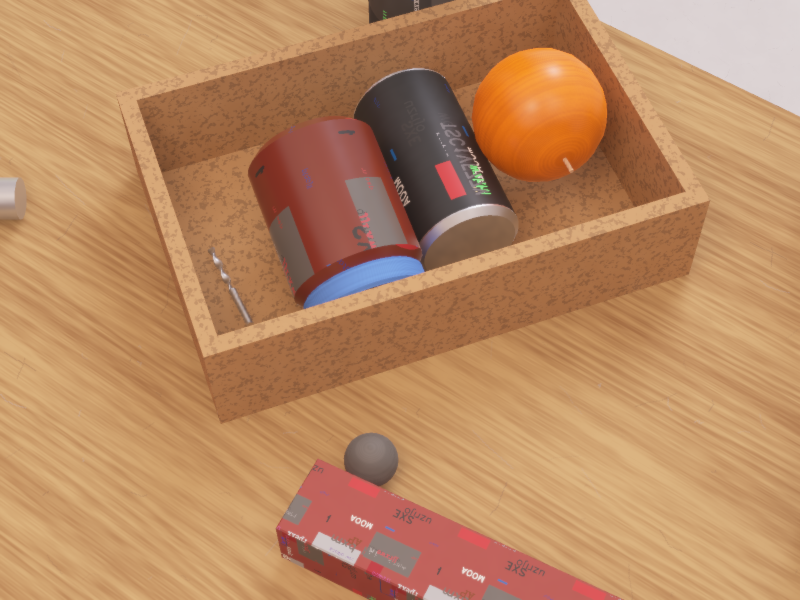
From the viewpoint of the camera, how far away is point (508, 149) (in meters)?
0.807

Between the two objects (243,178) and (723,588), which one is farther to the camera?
(243,178)

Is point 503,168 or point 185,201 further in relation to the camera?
point 185,201

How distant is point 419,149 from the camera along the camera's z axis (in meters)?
0.820

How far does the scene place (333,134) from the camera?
2.568ft

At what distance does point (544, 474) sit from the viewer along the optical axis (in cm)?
77.7

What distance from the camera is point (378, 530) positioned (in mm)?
716

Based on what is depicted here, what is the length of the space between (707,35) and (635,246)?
126.5cm

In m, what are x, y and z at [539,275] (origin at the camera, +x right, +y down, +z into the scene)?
(0.080, -0.014, 0.788)

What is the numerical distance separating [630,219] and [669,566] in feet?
0.635

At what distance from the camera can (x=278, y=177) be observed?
781 millimetres

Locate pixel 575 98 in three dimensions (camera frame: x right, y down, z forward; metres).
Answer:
(0.101, -0.116, 0.796)

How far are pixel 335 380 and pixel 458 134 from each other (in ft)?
0.544

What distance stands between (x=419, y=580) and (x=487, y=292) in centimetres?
17.3

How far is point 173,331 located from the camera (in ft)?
2.729

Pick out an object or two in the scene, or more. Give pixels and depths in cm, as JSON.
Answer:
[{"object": "ball", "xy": [371, 458], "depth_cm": 75.1}]

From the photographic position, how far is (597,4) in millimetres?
2013

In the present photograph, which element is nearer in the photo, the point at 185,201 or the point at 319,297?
the point at 319,297
